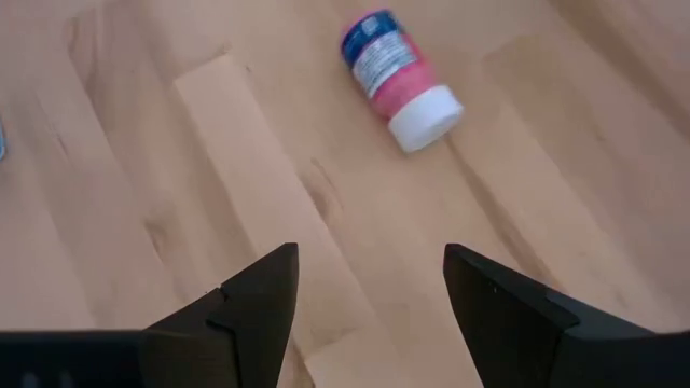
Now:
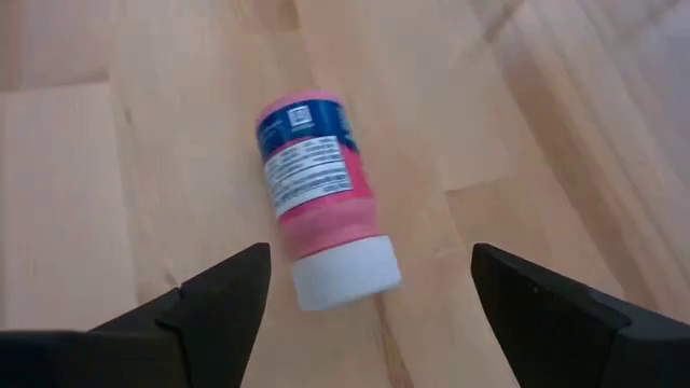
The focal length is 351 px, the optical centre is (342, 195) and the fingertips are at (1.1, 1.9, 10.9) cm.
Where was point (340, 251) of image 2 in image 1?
[417, 101]
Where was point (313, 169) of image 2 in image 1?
[388, 55]
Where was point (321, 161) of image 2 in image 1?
[391, 48]
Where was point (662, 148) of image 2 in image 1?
out of view
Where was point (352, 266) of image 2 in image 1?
[427, 104]
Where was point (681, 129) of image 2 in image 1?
out of view
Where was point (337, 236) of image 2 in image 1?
[413, 92]
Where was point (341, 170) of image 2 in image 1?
[405, 50]
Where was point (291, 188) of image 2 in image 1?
[377, 72]
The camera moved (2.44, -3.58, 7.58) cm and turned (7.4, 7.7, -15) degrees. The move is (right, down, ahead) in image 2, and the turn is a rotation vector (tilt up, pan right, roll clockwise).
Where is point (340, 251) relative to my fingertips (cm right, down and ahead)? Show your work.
Match in image 1: (417, 101)
Lens distortion: small
Corrected for the turn = (417, 101) rotated by (-7.4, -7.7, 15) degrees = (383, 165)
Parallax in y = 165 − 251 = -86 px
Pixels from centre = 165 − 195 = -30 px
Depth = (focal length × move down − pixels from centre × move ahead) / parallax = (351 × (-3.58) − (-30) × 7.58) / (-86) = (-1256.58 − (-227.4)) / (-86) = -1029.18 / (-86) = 12.0 cm
Right of the camera = (x − centre x) × depth / focal length = (340 − 342) × 12.0 / 351 = -0.1 cm
Down from the camera = (y − centre y) × depth / focal length = (251 − 195) × 12.0 / 351 = 1.9 cm
From the fingertips = (right, down, depth) − fingertips = (-0.1, 1.9, 12.0) − (1.1, 1.9, 10.9) = (-1.2, 0.0, 1.1) cm
Between the fingers? maybe
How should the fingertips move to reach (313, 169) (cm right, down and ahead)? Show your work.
Match in image 1: (388, 55)
Lens distortion: small
Corrected for the turn = (388, 55) rotated by (-7.4, -7.7, 15) degrees = (367, 116)
Parallax in x = 367 − 313 = 54 px
Pixels from centre = 367 − 342 = 25 px
Depth = (focal length × move right − pixels from centre × move ahead) / parallax = (351 × 2.44 − 25 × 7.58) / 54 = (856.44 − 189.5) / 54 = 666.94 / 54 = 12.4 cm
Right of the camera = (x − centre x) × depth / focal length = (313 − 342) × 12.4 / 351 = -1.0 cm
Down from the camera = (y − centre y) × depth / focal length = (169 − 195) × 12.4 / 351 = -0.9 cm
From the fingertips = (right, down, depth) − fingertips = (-1.0, -0.9, 12.4) − (1.1, 1.9, 10.9) = (-2.1, -2.8, 1.5) cm
Between the fingers? no
